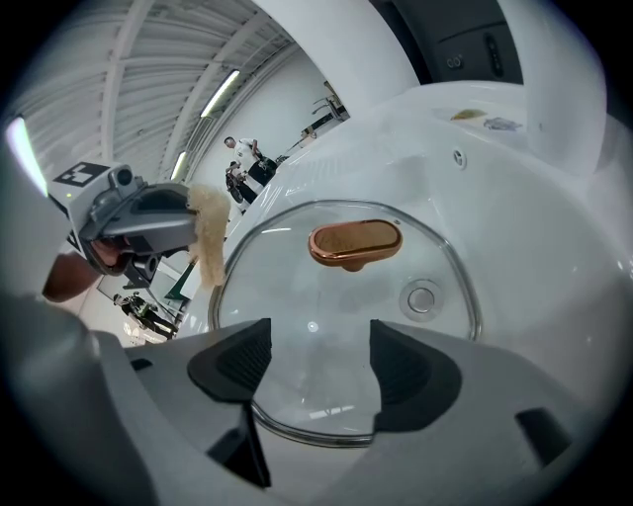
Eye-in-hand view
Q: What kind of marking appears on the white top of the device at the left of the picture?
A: A black-and-white square pattern
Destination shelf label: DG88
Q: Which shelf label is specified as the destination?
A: The specified destination shelf label is DG88.
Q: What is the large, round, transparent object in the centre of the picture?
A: A glass lid
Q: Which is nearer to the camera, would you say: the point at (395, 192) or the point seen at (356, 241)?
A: The point seen at (356, 241)
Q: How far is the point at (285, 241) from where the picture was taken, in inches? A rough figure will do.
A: 10 inches
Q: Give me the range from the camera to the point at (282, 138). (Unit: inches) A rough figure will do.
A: 131 inches
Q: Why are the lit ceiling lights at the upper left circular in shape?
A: The lit ceiling lights are not circular; they are long and straight.
